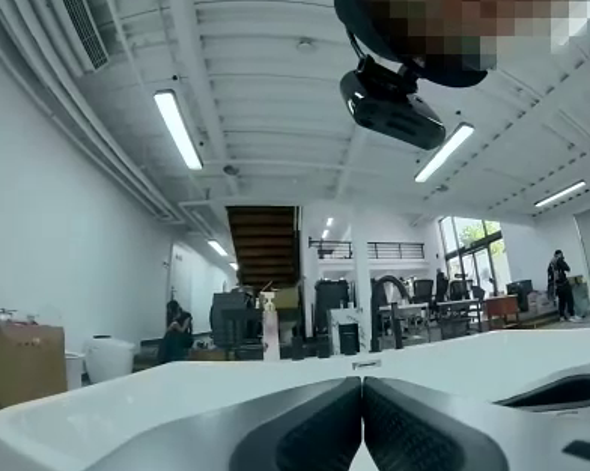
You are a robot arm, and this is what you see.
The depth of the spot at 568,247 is 9.9 feet.
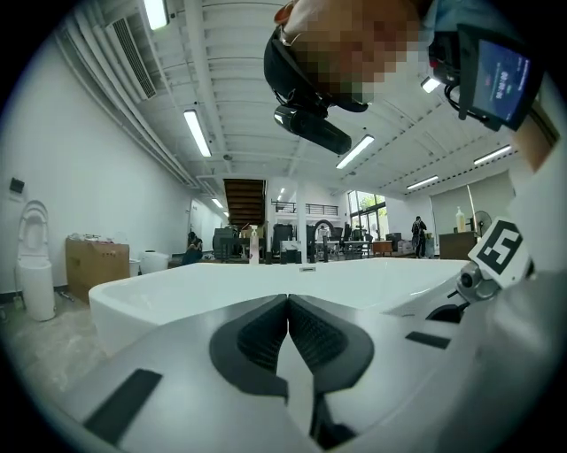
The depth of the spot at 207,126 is 6.6 feet.
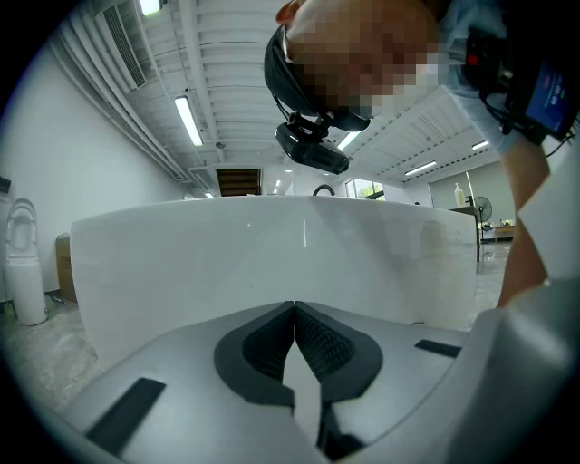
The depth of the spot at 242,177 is 13.5 feet.
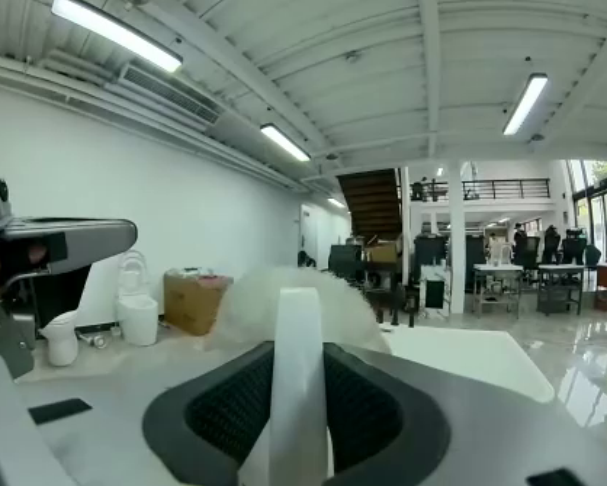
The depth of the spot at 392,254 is 12.5 feet.
